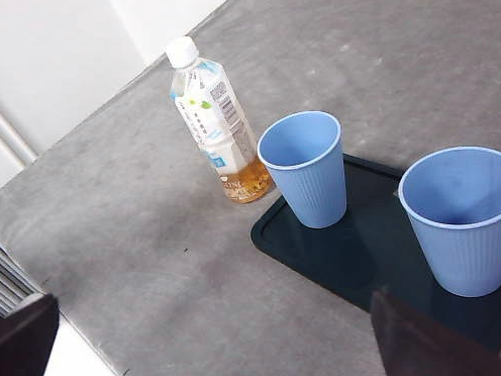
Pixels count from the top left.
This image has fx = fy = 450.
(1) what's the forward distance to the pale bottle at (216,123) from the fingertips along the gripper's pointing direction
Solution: 0.386 meters
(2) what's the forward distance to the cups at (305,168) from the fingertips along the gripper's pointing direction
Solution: 0.297 meters
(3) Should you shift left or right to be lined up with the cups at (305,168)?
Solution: right
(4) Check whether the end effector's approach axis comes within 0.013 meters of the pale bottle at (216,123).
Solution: no
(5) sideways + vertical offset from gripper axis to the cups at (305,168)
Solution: 0.083 meters right; 0.055 meters down
